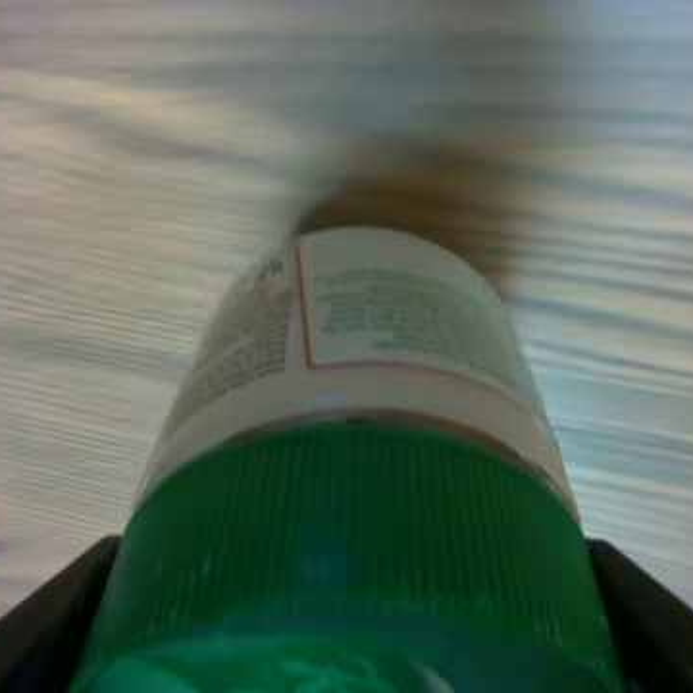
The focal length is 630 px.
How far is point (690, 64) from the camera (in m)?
0.125
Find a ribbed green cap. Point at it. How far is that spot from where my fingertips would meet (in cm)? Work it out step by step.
Where the fingertips would meet: pixel (370, 573), depth ≈ 9.5 cm
Ribbed green cap: pixel (349, 549), depth ≈ 6.2 cm
Forward = object depth − fingertip depth = 6.2 − 9.5 = -3.3 cm
Right of the fingertips ≈ -0.2 cm
Down from the fingertips ≈ -1.5 cm
Total distance = √(forward² + right² + down²) = √((-3.3)² + (-0.2)² + (-1.5)²) = 3.6 cm
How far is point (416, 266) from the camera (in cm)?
11.3
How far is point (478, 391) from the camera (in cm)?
8.5
